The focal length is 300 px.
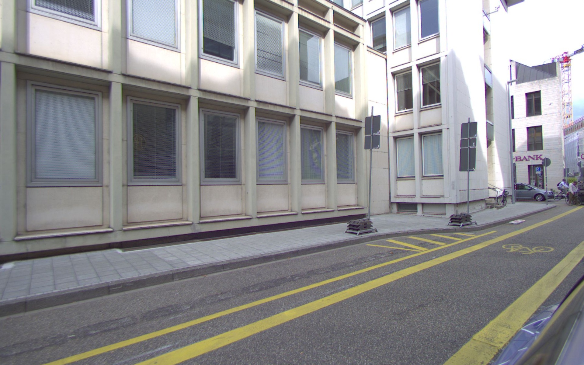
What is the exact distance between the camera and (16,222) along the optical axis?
20.7ft

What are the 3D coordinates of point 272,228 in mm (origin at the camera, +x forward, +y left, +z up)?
(10387, 518, -1638)

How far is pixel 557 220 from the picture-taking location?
40.9 feet

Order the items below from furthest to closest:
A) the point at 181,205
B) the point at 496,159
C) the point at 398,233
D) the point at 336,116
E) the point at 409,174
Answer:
the point at 496,159
the point at 409,174
the point at 336,116
the point at 398,233
the point at 181,205

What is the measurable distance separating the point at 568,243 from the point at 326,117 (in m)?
8.06

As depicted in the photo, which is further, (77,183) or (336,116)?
(336,116)

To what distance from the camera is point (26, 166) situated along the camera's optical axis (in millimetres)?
6533

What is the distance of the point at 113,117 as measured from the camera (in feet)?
23.9

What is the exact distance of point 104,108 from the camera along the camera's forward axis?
747cm

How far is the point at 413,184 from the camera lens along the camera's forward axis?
1495 cm

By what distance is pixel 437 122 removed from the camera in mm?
13899

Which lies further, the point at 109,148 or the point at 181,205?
the point at 181,205

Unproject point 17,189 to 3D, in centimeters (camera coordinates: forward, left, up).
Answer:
(632, 567, -21)

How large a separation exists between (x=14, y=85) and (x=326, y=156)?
954cm

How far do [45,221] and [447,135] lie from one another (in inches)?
575

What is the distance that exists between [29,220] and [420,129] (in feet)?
48.1

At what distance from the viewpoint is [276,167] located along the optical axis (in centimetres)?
1092

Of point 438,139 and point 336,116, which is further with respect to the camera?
point 438,139

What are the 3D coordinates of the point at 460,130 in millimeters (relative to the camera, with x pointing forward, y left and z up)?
(13854, -7927, 2163)

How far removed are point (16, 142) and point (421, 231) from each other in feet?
37.0

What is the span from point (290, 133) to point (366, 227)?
13.9 ft

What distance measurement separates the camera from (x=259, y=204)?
33.6 feet

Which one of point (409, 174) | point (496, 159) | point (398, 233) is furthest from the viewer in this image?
point (496, 159)
